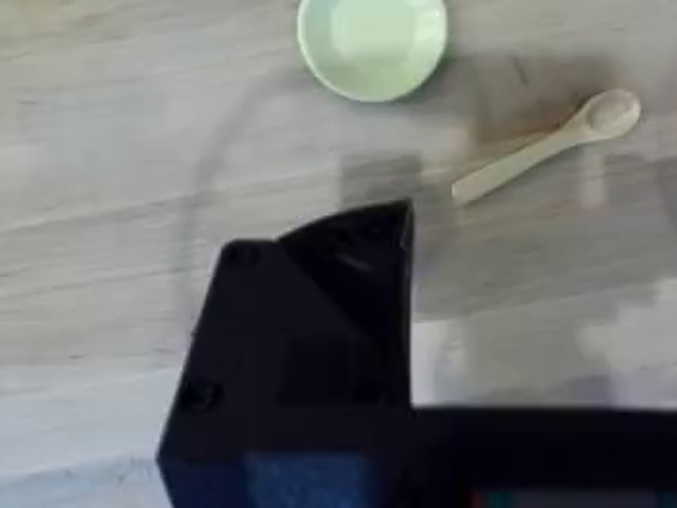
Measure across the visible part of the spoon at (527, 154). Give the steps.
Real span ≈ 11.4 cm
Edge pixels: (450, 194), (639, 99)
Span in the image = √((639 − 450)² + (194 − 99)²) = 212 px
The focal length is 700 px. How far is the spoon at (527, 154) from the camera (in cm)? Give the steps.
Depth = focal length × real span ÷ span in the image = 700 × 11.4 ÷ 212 = 37.6 cm
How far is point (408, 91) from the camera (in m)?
0.38
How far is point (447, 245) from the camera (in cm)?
38.8
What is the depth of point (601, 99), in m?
0.38
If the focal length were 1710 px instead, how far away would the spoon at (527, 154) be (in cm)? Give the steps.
Depth = focal length × real span ÷ span in the image = 1710 × 11.4 ÷ 212 = 92.0 cm
